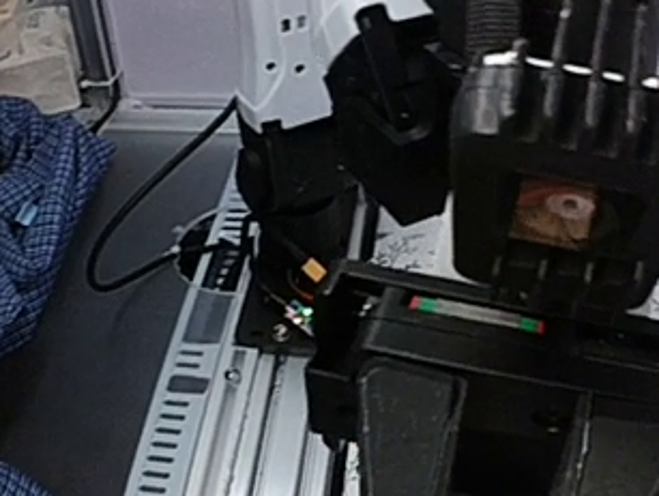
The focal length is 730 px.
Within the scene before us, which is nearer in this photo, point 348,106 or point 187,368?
point 348,106

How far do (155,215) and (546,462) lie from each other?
523mm

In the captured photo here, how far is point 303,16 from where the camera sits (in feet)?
1.36

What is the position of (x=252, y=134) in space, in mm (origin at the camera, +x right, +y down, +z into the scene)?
(-51, -73, 469)

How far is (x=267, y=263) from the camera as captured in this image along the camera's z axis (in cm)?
54.7

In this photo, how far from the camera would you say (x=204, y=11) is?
68.3 centimetres

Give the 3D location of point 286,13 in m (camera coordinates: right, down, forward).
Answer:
(-0.028, -0.136, 0.414)

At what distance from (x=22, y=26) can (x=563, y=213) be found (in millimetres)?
772

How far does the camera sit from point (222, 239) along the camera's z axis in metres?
0.61

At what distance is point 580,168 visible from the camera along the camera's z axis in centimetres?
8.7

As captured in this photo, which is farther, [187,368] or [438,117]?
[187,368]

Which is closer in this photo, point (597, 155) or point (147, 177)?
point (597, 155)

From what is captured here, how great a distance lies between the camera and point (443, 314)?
6.09 inches

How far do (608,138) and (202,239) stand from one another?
543 millimetres

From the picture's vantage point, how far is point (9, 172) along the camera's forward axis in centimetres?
62.7

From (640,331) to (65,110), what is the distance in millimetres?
721

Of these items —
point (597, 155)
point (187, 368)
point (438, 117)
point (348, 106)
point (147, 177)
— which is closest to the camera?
point (597, 155)

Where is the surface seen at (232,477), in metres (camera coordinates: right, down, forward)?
(-0.064, 0.144, 0.449)

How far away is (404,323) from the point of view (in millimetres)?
153

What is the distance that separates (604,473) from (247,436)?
0.37 metres

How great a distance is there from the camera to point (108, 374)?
1.677 feet

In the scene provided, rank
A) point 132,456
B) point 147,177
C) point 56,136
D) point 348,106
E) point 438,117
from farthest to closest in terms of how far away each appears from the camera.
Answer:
1. point 147,177
2. point 56,136
3. point 132,456
4. point 348,106
5. point 438,117

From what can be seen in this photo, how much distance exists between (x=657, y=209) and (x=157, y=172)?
0.60m
